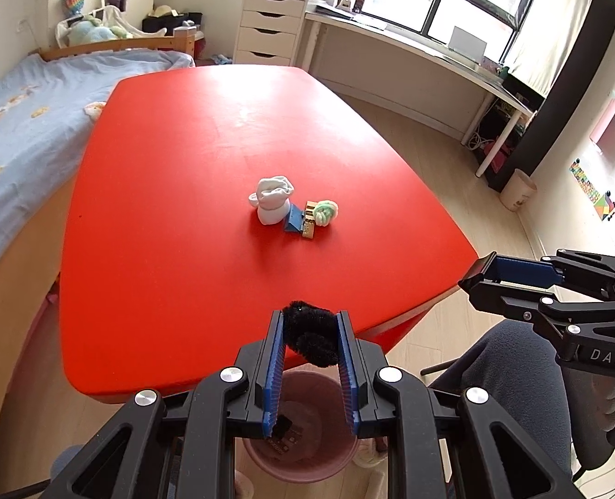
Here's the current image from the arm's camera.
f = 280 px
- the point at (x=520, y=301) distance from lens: 12 cm
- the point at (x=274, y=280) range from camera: 27 cm
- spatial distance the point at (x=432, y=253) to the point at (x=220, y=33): 224 cm
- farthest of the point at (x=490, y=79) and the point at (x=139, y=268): the point at (x=490, y=79)
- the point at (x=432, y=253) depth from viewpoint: 34 cm
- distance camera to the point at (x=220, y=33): 162 cm
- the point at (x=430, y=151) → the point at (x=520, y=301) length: 179 cm
